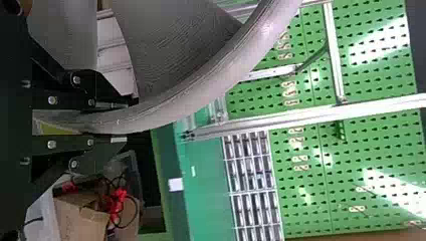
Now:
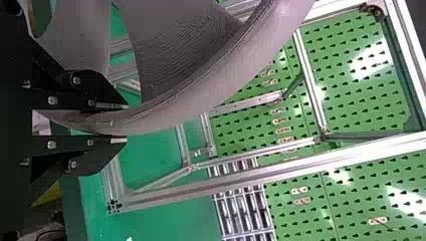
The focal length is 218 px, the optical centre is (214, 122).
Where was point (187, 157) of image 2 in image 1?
[213, 115]
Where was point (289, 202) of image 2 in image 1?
[289, 168]
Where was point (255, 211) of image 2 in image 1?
[261, 172]
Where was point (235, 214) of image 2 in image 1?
[243, 174]
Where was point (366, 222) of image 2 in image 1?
[354, 189]
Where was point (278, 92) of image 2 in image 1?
[292, 66]
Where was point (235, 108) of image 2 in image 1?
[249, 78]
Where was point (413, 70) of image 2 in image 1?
out of view
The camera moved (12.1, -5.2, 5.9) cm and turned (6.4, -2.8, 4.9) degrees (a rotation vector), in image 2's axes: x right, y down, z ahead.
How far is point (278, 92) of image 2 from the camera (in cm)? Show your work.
Same point in image 1: (292, 66)
Lens distortion: small
With the camera's turn undone = (292, 66) rotated by (-6.4, 2.8, -4.9) degrees = (298, 84)
Parallax in x = 298 - 278 = 20 px
Pixels from centre = 298 - 214 = 84 px
Depth = (focal length * move right - pixels from centre * move ahead) / parallax = (218 * 12.1 - 84 * 5.9) / 20 = (2637.8 - 495.6) / 20 = 2142.2 / 20 = 107.1 cm
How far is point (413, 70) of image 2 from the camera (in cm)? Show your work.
Same point in image 1: out of view, so can't triangulate
Depth by eye ~ 26.4 cm
